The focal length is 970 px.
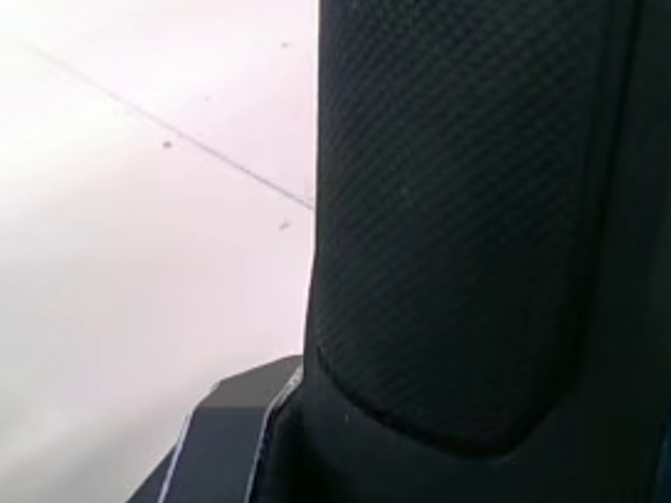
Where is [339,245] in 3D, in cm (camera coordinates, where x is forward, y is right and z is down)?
(6.8, 0.0, 0.0)

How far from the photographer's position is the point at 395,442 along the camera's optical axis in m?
0.07

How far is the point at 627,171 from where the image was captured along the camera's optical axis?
57 mm

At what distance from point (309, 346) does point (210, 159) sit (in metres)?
0.36

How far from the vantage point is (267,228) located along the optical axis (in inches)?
14.94

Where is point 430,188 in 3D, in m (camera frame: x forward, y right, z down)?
(0.062, 0.006, -0.004)

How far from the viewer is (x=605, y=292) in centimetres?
5.9

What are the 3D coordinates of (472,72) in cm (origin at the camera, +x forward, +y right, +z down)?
(5.9, 0.8, -1.0)

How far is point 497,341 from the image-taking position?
0.06 metres

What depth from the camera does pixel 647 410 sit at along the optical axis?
6.1 cm

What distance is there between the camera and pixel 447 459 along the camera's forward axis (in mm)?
66

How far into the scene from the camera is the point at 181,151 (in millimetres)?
433

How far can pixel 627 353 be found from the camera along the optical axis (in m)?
0.06
